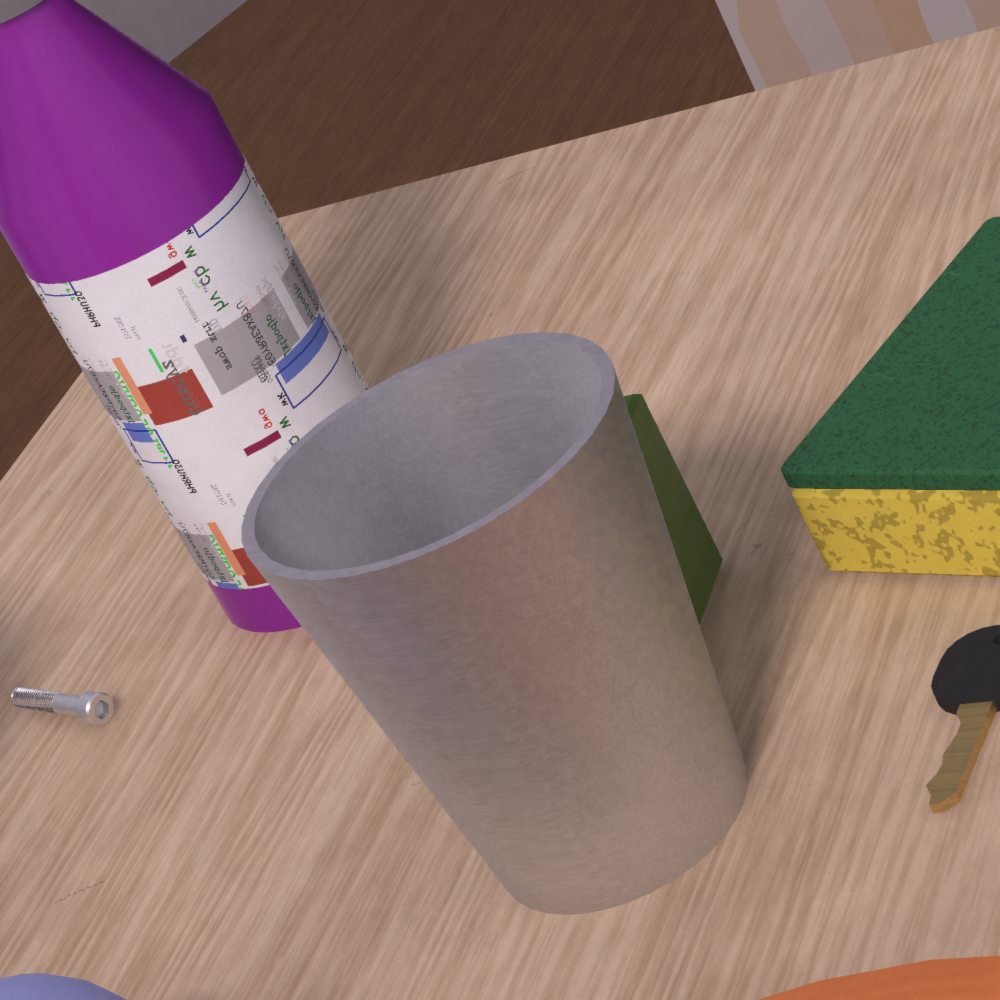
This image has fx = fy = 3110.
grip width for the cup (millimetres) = 73
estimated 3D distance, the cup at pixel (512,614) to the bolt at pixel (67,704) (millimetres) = 252
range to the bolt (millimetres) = 837
